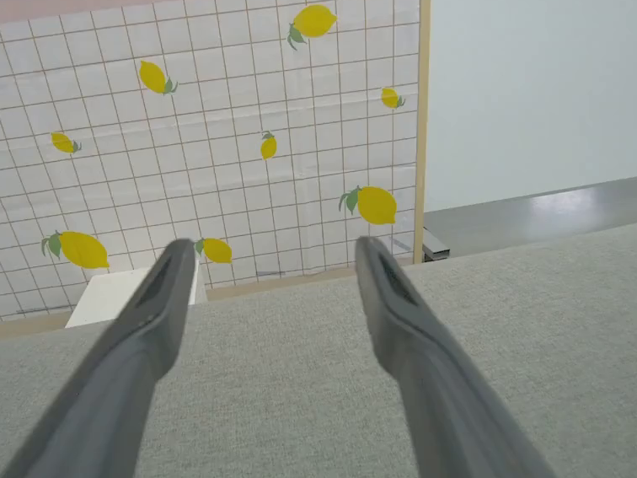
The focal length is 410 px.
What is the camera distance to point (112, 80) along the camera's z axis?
0.660 meters

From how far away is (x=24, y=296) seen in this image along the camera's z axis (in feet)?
2.593

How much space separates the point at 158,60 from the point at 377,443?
681 mm

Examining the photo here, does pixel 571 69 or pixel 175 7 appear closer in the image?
pixel 175 7

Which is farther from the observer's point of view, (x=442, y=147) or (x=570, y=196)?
(x=570, y=196)

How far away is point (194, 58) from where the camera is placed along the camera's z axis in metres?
0.679

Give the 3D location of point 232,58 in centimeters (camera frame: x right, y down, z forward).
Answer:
(-14.9, -31.5, 69.5)

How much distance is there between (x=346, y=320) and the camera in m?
0.296

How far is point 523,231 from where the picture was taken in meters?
1.262

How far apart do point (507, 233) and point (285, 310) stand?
41.72 inches

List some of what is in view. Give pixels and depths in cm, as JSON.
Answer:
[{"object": "lemon-print wall", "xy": [103, 145], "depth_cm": 70.1}]

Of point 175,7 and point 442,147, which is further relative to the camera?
point 442,147

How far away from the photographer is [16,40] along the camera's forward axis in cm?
59.4

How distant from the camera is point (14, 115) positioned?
2.100ft

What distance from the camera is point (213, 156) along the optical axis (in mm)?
761

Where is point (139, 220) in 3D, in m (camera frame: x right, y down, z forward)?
(-0.354, -0.037, 0.779)

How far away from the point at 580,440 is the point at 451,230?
1.044 meters

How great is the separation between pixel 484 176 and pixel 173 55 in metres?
0.850
